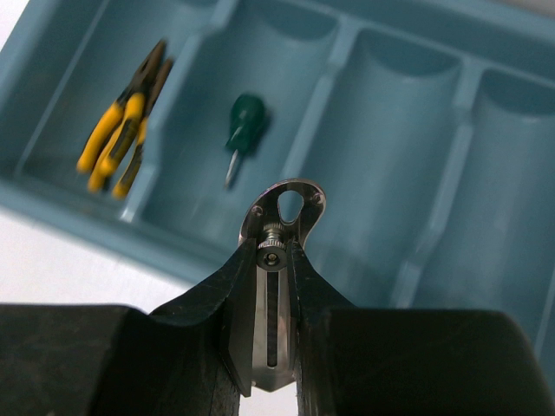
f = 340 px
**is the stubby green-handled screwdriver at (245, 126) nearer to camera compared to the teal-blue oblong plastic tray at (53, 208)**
no

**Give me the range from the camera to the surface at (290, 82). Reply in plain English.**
13.9 inches, roughly.

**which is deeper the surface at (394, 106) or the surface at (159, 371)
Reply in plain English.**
My answer is the surface at (394, 106).

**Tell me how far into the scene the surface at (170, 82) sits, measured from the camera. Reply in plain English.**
11.2 inches.

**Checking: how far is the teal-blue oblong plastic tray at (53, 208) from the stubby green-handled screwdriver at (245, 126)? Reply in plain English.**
It's about 6.9 inches.

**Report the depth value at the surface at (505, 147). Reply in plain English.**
13.1 inches, roughly.

